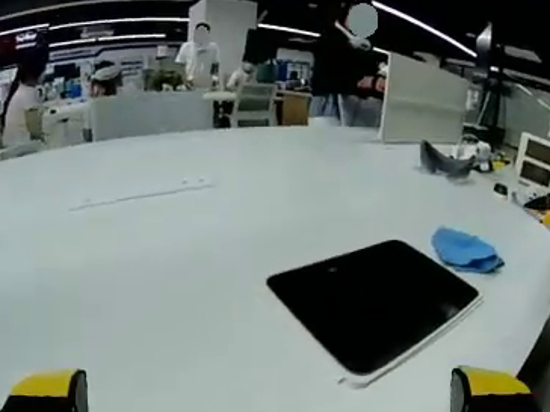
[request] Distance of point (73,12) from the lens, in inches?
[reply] 178.7 inches
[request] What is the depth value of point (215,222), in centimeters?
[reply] 50.3 centimeters
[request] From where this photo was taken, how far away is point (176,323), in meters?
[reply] 0.290 meters
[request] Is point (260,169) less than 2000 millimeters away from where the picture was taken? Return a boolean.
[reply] True
